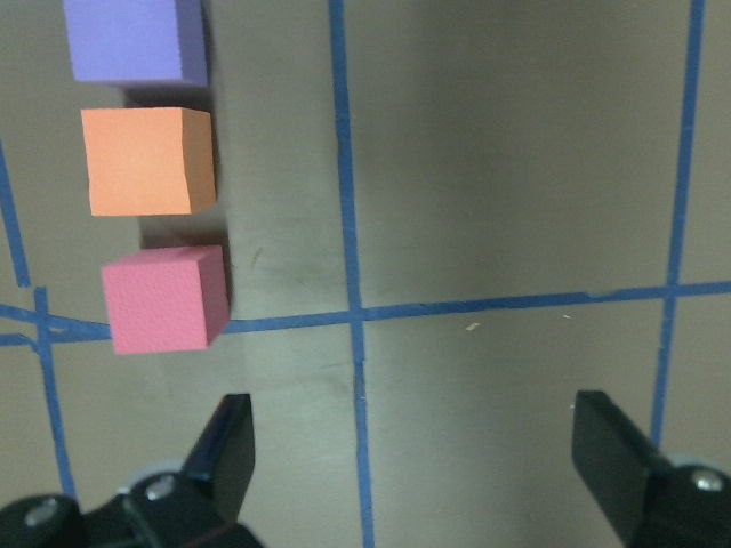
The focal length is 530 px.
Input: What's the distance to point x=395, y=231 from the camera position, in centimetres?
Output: 38.8 cm
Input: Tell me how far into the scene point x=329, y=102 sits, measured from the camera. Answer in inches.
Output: 14.3 in
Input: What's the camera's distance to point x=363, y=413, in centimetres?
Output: 42.4 cm
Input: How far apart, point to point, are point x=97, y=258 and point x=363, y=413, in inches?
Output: 9.1 in
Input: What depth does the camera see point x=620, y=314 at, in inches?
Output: 16.1 in
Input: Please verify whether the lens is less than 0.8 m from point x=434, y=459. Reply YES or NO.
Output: YES
